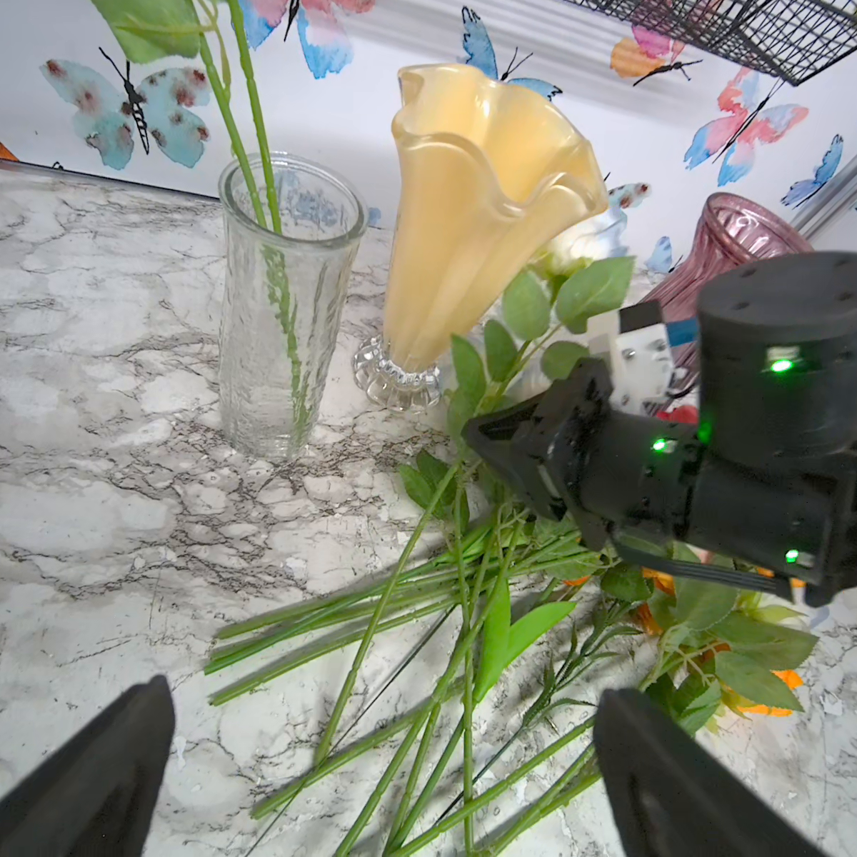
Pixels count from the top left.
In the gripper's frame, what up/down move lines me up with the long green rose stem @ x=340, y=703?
7.6 in down
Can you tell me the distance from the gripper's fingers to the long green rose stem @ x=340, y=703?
9.4 in
